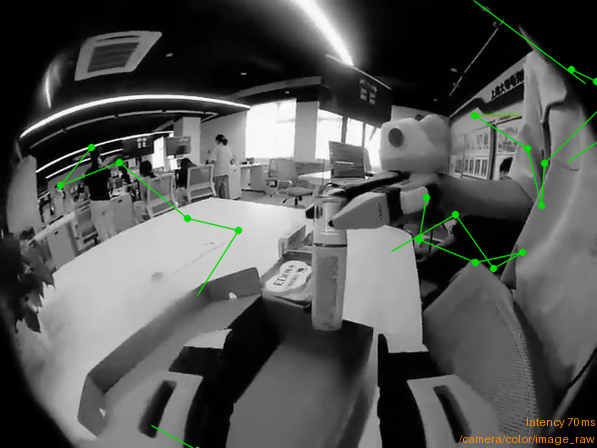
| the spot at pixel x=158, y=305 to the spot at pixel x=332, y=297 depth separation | 15cm |
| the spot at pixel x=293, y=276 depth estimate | 37cm |
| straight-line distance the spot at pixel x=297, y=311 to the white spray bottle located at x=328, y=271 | 11cm |
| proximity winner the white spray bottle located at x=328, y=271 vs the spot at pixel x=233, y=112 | The white spray bottle located at x=328, y=271 |
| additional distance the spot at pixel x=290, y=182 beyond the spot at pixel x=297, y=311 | 270cm |
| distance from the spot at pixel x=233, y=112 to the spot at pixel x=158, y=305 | 581cm |
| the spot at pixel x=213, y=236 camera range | 62cm |
